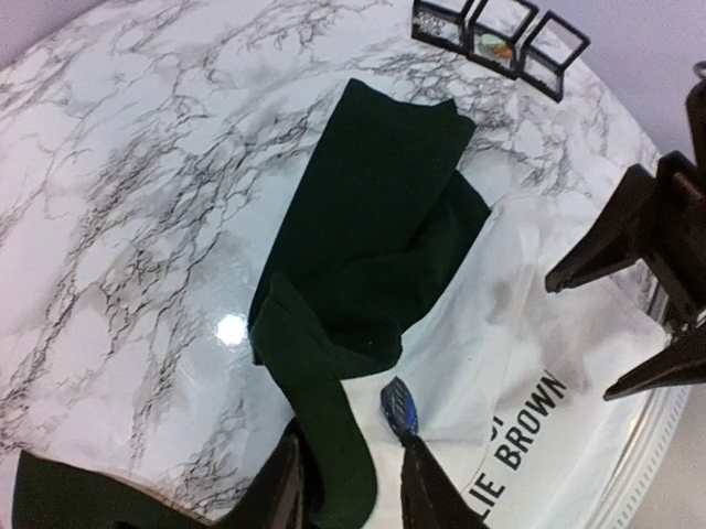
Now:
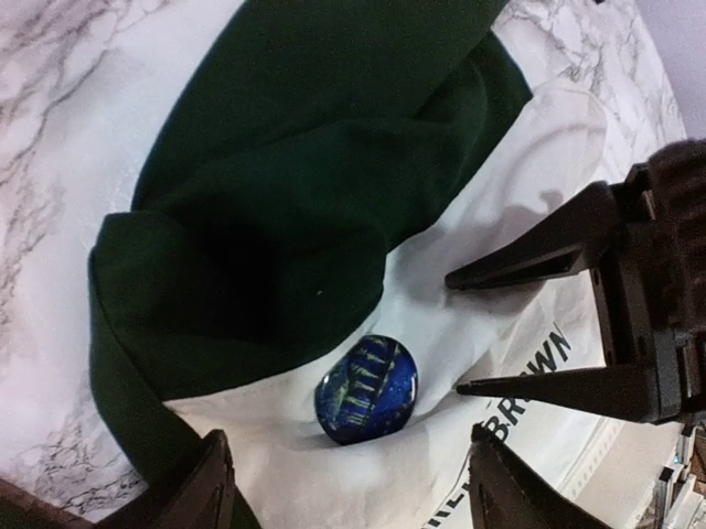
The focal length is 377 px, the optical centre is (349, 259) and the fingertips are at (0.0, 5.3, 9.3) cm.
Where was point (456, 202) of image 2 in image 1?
[441, 298]
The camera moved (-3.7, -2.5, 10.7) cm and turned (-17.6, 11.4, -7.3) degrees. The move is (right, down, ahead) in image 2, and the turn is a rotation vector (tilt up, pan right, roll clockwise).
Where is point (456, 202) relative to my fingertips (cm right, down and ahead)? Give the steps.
Same point in image 1: (441, 298)
Lens distortion: small
With the camera's turn undone = (441, 298) rotated by (17.6, -11.4, 7.3) degrees = (366, 188)
Shift in x = 366 - 456 = -90 px
Pixels from centre = 366 - 349 = 17 px
Depth = (focal length * move right - pixels from centre * move ahead) / shift = (377 * (-3.7) - 17 * 10.7) / (-90) = (-1394.9 - 181.9) / (-90) = -1576.8 / (-90) = 17.5 cm
Right of the camera ~ 5.1 cm
Down from the camera ~ -2.7 cm
From the fingertips = (right, down, depth) - fingertips = (5.1, -2.7, 17.5) - (0.0, 5.3, 9.3) = (5.1, -8.0, 8.2) cm
If I closed now, would that point be between the fingertips? no
